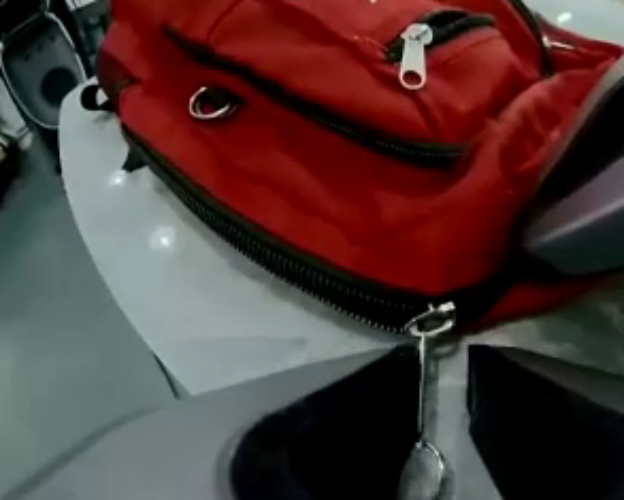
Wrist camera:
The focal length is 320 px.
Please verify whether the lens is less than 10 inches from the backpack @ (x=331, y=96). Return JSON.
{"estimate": true}
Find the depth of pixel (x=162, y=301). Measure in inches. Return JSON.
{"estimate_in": 6.0}
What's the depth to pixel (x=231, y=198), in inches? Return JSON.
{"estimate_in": 5.8}
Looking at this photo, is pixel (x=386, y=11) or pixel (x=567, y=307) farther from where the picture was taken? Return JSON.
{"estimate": "pixel (x=386, y=11)"}
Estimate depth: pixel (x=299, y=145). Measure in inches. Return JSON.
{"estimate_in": 6.4}
